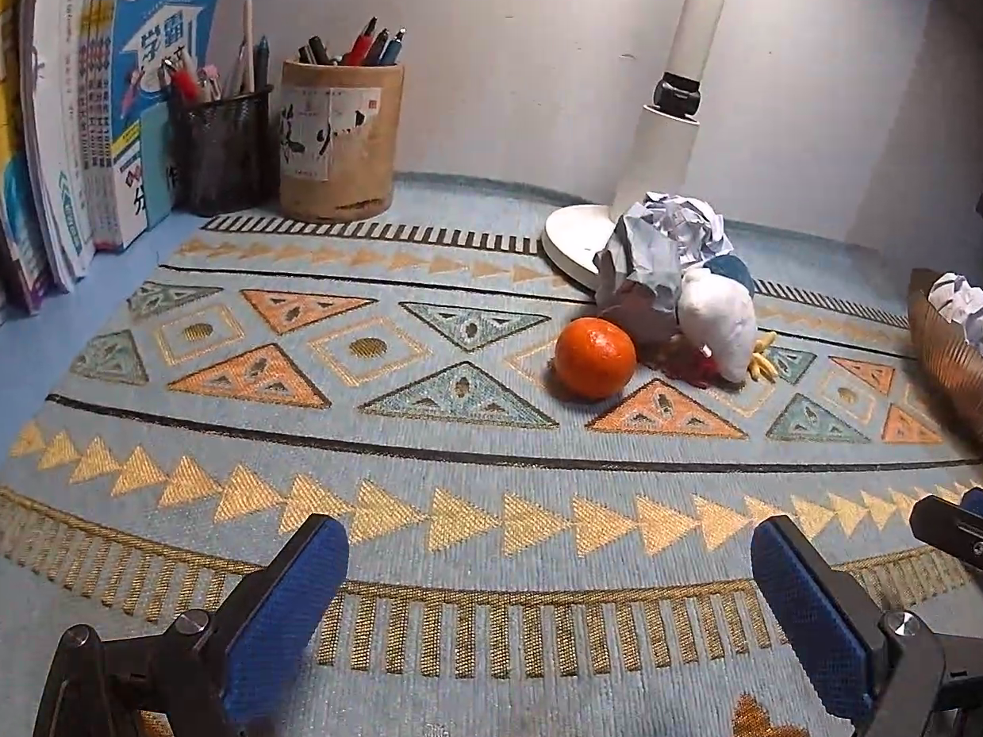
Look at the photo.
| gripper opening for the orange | 3.7 centimeters |
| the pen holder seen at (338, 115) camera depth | 27.8 centimeters |
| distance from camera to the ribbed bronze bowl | 27.1 centimeters |
